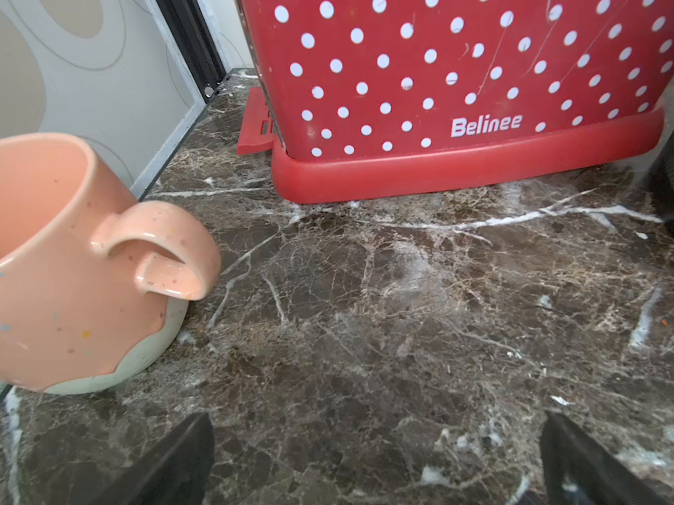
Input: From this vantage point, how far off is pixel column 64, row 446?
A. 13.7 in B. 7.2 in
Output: B
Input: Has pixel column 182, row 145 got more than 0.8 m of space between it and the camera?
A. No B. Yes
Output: A
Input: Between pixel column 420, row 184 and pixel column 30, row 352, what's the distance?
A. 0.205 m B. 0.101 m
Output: A
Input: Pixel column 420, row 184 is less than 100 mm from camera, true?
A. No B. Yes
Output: A
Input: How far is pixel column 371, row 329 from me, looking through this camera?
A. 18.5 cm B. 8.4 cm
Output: A
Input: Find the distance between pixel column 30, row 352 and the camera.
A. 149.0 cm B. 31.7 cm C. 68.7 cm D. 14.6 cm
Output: D
